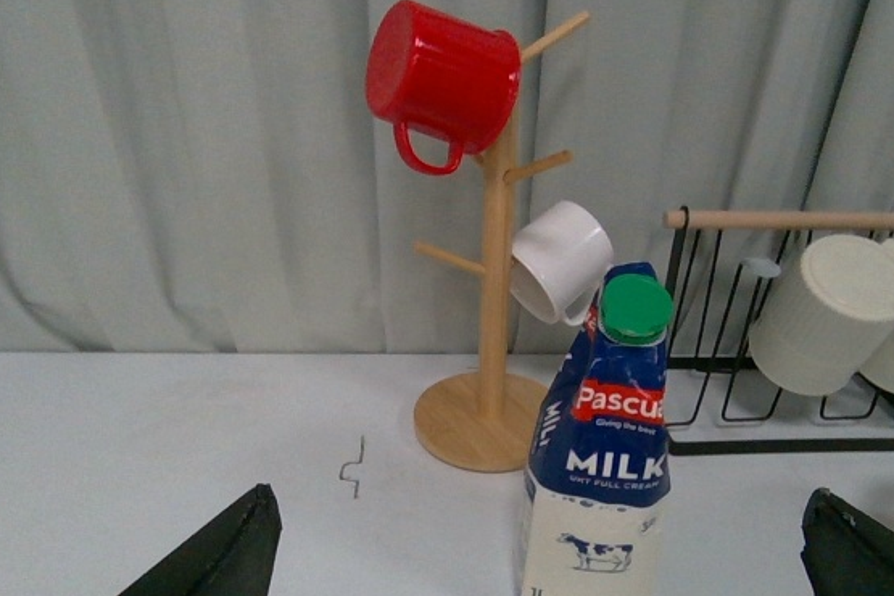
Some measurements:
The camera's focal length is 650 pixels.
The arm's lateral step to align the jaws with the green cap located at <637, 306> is 6.3 cm to the right.
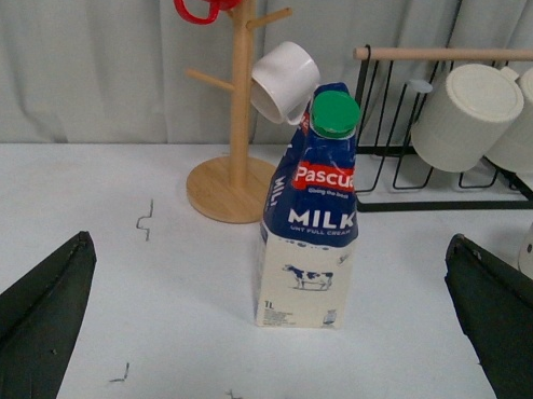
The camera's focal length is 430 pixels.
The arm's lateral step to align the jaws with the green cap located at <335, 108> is 6.3 cm to the right.
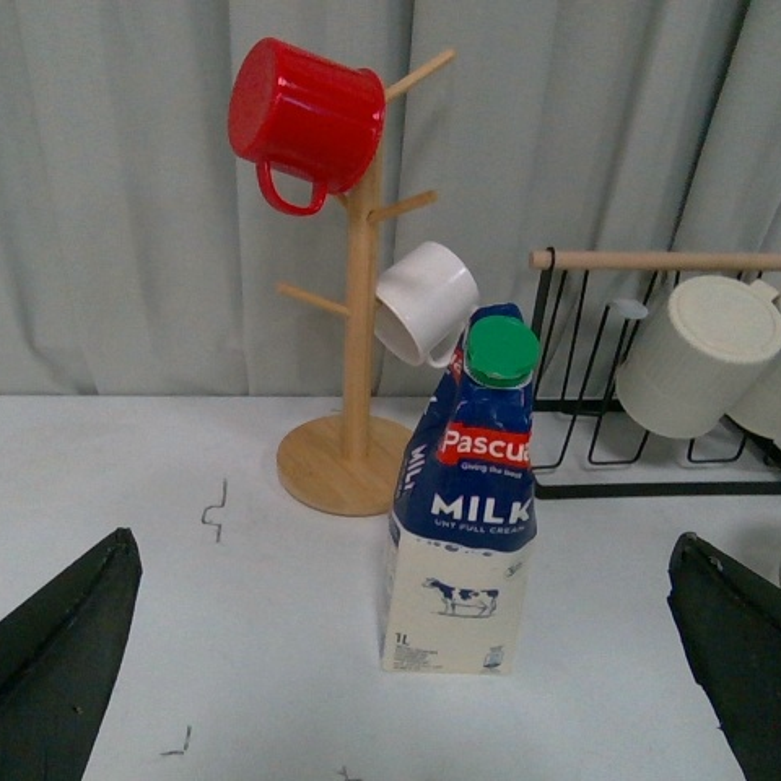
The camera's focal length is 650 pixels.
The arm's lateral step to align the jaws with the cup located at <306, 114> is 2.3 cm to the left.
